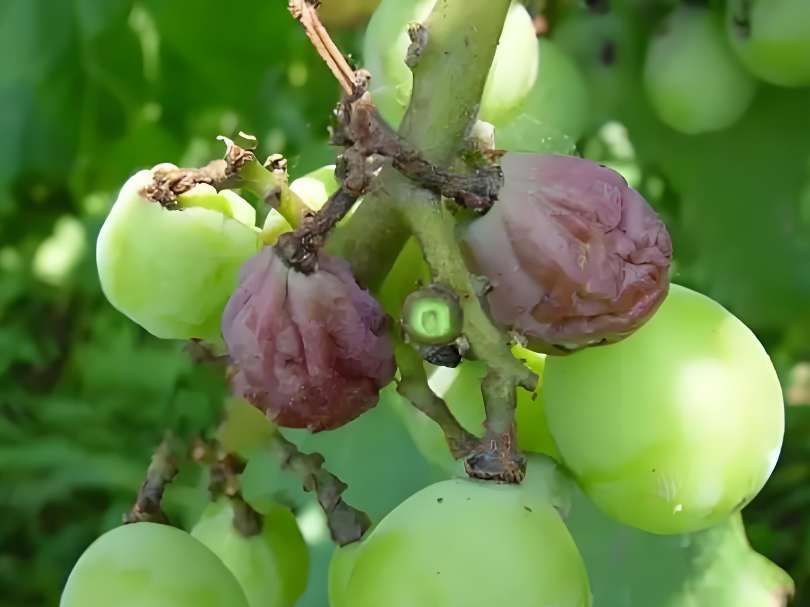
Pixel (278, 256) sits 87 millimetres from the camera.
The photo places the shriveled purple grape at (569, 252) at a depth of 83 millimetres.
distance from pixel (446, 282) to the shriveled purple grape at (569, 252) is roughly 9 millimetres
